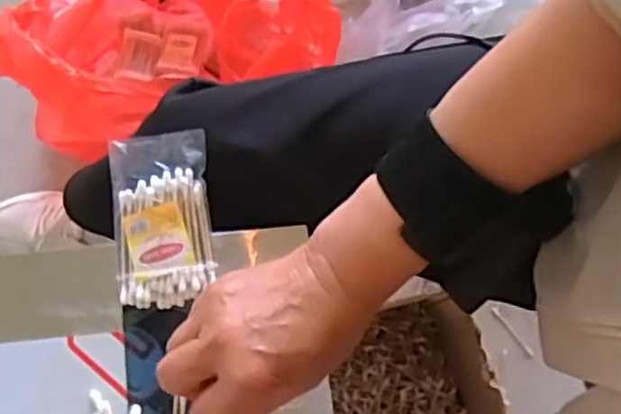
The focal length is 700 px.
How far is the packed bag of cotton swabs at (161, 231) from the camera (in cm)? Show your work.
Edge pixels: (153, 136), (168, 310)
Physical size: about 11.5 cm
Size in the image = sqrt((168 - 153)^2 + (310 - 136)^2) = 175 px
Distance = focal length * physical size / size in the image = 700 * 11.5 / 175 = 46.0 cm
